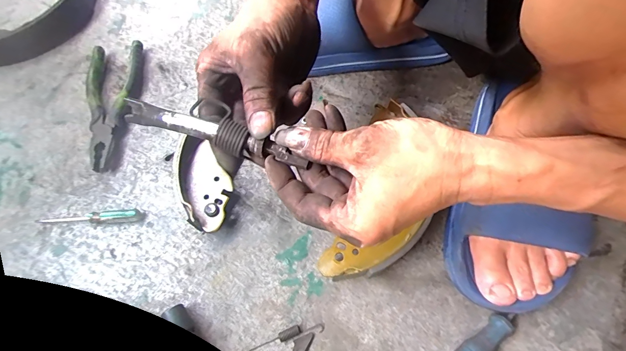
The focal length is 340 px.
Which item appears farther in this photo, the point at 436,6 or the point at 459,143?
the point at 436,6

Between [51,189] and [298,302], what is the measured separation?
31.7 cm

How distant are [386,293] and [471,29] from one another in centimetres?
25.0

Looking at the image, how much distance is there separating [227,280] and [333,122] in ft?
0.682

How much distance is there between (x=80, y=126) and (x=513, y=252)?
1.676ft

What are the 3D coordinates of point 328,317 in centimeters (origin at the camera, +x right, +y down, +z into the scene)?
(1.5, 13.9, 33.3)

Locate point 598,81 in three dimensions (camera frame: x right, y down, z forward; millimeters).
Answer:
(140, -46, 167)

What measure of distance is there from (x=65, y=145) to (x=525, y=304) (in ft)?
1.747

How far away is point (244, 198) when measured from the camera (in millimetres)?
388

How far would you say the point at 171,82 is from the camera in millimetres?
458

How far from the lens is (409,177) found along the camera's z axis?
0.643ft

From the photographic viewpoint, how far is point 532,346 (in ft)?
1.056

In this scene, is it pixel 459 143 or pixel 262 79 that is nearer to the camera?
pixel 459 143

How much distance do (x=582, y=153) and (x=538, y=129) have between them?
3.99 inches

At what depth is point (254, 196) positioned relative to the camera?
389mm

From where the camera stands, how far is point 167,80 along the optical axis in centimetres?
46.0

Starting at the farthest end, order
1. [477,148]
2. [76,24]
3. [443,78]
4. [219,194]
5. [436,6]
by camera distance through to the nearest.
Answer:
[76,24]
[443,78]
[219,194]
[436,6]
[477,148]

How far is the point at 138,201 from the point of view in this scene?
38.7 centimetres

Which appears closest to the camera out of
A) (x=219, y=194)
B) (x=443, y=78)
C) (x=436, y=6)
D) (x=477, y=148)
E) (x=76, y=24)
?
(x=477, y=148)

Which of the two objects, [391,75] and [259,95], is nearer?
[259,95]

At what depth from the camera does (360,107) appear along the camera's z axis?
43.8 cm

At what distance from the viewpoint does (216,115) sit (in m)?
0.263

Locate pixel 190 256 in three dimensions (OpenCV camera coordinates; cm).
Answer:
(-12.9, 8.6, 36.0)
